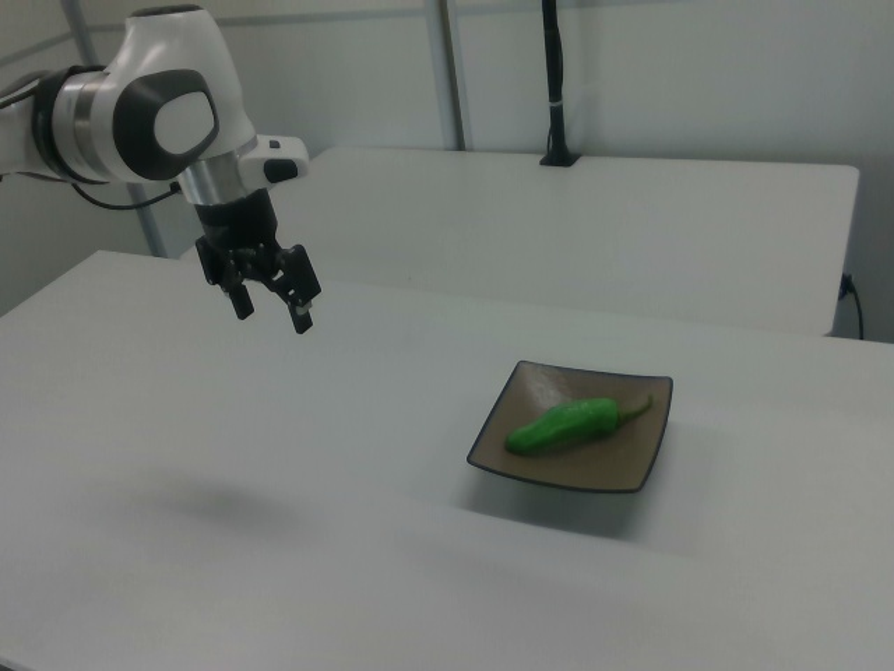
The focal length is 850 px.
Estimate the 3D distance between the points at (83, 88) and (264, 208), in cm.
21.0
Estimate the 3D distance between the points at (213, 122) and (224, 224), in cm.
12.0
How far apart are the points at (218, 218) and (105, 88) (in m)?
0.18
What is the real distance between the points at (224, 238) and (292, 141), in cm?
12.1
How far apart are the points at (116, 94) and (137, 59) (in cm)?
4.5
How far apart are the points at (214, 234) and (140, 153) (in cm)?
16.2
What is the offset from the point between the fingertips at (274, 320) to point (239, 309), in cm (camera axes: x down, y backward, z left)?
-1.3, -1.0, 4.2
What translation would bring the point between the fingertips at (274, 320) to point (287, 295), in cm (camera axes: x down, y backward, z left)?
-2.6, 6.2, -2.6
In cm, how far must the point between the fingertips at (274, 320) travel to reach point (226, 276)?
7.4
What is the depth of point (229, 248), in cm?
87.3
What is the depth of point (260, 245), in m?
0.88
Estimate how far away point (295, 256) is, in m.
0.88
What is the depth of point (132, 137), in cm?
70.8
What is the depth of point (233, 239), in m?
0.87
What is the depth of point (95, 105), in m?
0.71
